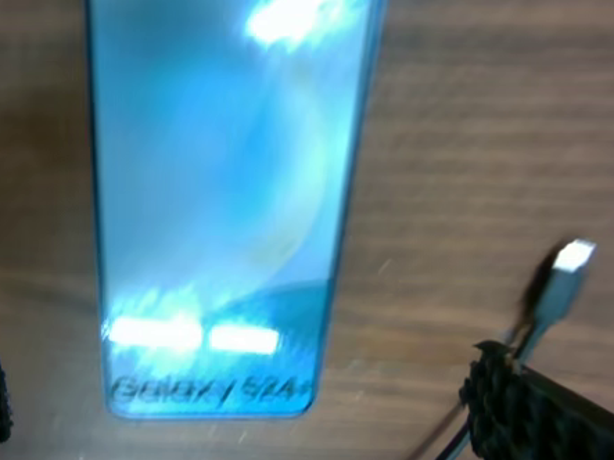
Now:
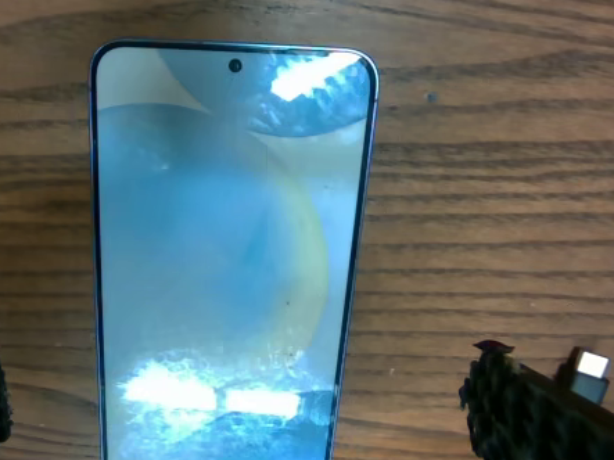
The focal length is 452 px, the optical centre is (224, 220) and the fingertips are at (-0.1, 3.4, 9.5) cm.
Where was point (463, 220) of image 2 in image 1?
[462, 112]
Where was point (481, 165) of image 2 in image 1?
[485, 53]
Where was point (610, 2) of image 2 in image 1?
out of view
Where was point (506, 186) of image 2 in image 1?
[507, 76]
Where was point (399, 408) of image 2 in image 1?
[390, 301]
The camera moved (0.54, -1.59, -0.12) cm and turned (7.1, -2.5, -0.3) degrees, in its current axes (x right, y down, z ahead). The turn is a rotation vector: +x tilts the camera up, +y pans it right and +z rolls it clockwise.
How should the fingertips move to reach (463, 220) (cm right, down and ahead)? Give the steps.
Same point in image 1: (462, 112)
Lens distortion: small
Corrected for the turn = (462, 112) rotated by (-7.1, 2.5, 0.3) degrees = (483, 169)
Shift in y = 169 − 220 = -51 px
Pixels from centre = 169 − 220 = -51 px
Depth = (focal length × move down − pixels from centre × move ahead) / shift = (452 × (-1.59) − (-51) × (-0.12)) / (-51) = (-718.68 − 6.12) / (-51) = -724.8 / (-51) = 14.2 cm
Right of the camera = (x − centre x) × depth / focal length = (463 − 224) × 14.2 / 452 = 7.5 cm
Down from the camera = (y − centre y) × depth / focal length = (220 − 220) × 14.2 / 452 = 0.0 cm
From the fingertips = (right, down, depth) − fingertips = (7.5, 0.0, 14.2) − (-0.1, 3.4, 9.5) = (7.6, -3.4, 4.7) cm
Would the fingertips close on that exact spot? no
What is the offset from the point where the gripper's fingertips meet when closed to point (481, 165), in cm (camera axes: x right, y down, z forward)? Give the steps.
Same point in image 1: (485, 53)
Lens distortion: small
Corrected for the turn = (485, 53) rotated by (-7.1, 2.5, 0.3) degrees = (502, 112)
Shift in y = 112 − 165 = -53 px
Pixels from centre = 112 − 220 = -108 px
Depth = (focal length × move down − pixels from centre × move ahead) / shift = (452 × (-1.59) − (-108) × (-0.12)) / (-53) = (-718.68 − 12.96) / (-53) = -731.64 / (-53) = 13.8 cm
Right of the camera = (x − centre x) × depth / focal length = (481 − 224) × 13.8 / 452 = 7.8 cm
Down from the camera = (y − centre y) × depth / focal length = (165 − 220) × 13.8 / 452 = -1.7 cm
From the fingertips = (right, down, depth) − fingertips = (7.8, -1.7, 13.8) − (-0.1, 3.4, 9.5) = (7.9, -5.1, 4.3) cm
Would the fingertips close on that exact spot? no
